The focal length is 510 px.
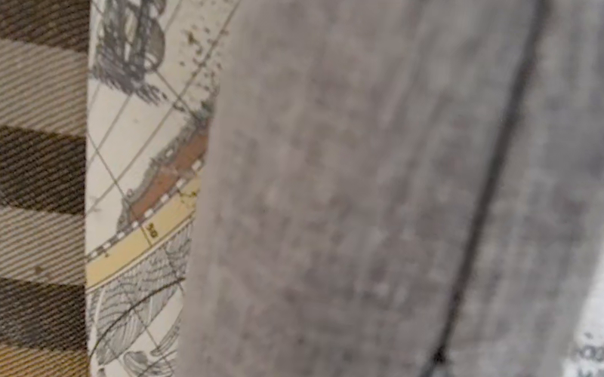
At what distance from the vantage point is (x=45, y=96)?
11.3cm

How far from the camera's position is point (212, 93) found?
96mm

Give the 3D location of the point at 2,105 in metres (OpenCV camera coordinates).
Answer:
(-0.067, -0.017, 0.112)

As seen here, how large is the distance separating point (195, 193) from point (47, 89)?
0.043 meters

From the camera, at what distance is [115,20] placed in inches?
3.97

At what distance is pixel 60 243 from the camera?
116mm

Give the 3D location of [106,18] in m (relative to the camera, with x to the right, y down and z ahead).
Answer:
(-0.038, -0.030, 0.102)

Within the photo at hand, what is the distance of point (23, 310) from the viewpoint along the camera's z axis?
4.63 inches

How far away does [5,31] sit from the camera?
4.38 inches

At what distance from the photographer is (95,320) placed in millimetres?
113

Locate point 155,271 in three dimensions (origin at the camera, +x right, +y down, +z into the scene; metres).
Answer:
(-0.031, 0.017, 0.103)

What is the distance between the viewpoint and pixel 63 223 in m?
0.116

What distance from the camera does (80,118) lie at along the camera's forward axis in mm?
114
